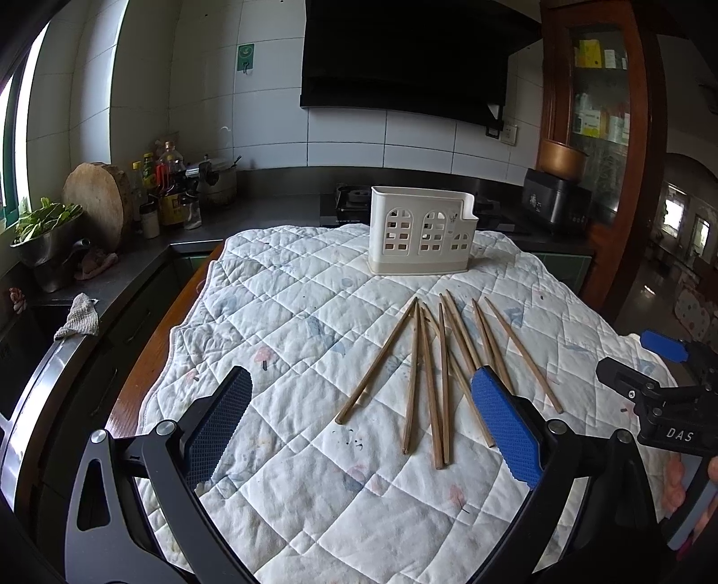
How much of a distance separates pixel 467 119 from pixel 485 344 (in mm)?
1086

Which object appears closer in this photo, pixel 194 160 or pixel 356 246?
pixel 356 246

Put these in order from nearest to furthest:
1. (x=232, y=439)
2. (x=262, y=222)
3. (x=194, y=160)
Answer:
(x=232, y=439)
(x=262, y=222)
(x=194, y=160)

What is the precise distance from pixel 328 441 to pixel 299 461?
0.104ft

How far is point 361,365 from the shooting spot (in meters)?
0.30

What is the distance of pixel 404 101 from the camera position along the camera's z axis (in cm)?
92.8

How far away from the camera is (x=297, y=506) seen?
0.525ft

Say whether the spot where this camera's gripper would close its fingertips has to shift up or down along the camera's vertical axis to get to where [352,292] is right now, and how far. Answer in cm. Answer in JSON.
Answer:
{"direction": "up", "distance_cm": 3.3}

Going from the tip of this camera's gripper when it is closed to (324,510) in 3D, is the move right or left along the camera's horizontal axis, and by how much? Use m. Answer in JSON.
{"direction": "left", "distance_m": 0.029}

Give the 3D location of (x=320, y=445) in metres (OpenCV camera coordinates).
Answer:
(-0.037, 0.135, 0.212)

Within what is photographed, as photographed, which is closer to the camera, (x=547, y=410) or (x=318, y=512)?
(x=318, y=512)

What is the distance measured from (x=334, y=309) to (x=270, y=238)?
0.31 m

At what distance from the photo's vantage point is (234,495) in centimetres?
15.9

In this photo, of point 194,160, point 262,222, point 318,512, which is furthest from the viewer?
point 194,160

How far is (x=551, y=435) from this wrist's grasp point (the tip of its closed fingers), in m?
0.09

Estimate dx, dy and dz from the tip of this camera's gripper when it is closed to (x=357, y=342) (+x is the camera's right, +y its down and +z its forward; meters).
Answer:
(-0.006, 0.027, 0.202)

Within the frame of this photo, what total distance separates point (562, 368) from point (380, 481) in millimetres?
282

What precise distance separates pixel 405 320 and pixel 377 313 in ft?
0.13

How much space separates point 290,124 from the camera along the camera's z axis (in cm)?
97.9

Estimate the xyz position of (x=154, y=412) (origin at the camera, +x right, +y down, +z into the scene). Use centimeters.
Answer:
(-21.6, 12.6, 20.5)

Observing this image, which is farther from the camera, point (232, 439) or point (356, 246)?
point (356, 246)

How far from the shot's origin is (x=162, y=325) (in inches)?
13.40

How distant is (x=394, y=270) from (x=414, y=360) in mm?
214

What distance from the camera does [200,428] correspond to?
6.5cm

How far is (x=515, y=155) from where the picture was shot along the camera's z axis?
3.771 ft

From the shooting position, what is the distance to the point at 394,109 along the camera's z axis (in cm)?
94.2

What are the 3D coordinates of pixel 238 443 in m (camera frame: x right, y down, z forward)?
(-0.111, 0.136, 0.203)
